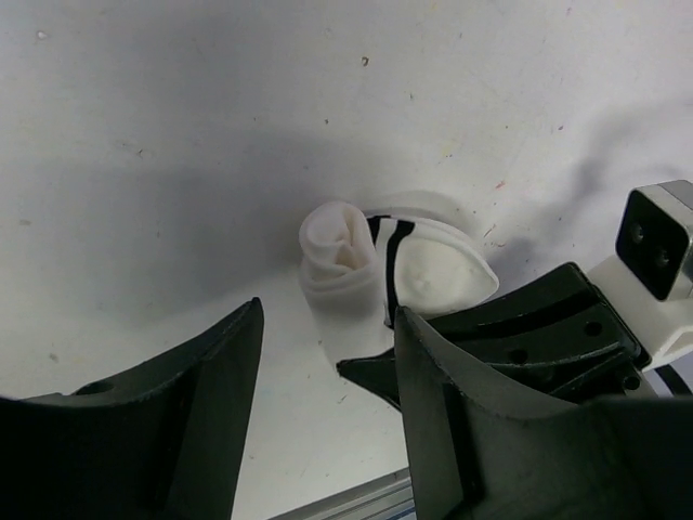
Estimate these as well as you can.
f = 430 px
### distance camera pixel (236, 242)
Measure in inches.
6 in

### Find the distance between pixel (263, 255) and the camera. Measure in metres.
0.16 m

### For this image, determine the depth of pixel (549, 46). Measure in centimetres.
18 cm

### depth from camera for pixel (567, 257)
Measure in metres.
0.29 m

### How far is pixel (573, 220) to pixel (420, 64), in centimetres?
17 cm

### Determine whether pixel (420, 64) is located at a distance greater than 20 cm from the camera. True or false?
false

